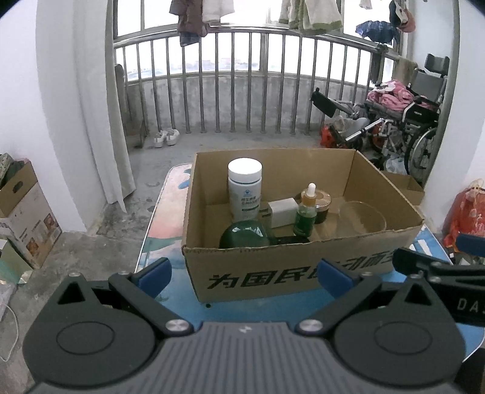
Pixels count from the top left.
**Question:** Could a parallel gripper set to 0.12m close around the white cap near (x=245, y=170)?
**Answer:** Yep

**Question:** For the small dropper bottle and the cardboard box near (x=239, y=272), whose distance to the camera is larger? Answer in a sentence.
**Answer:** As for the small dropper bottle and the cardboard box near (x=239, y=272), the farther away is the small dropper bottle.

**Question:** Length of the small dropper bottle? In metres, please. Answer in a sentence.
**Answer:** Taking its longest dimension, the small dropper bottle measures about 0.089m.

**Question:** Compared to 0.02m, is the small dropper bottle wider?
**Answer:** Yep

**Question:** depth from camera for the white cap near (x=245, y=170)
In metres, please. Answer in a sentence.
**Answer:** From where the picture was taken, the white cap near (x=245, y=170) is about 0.339m away.

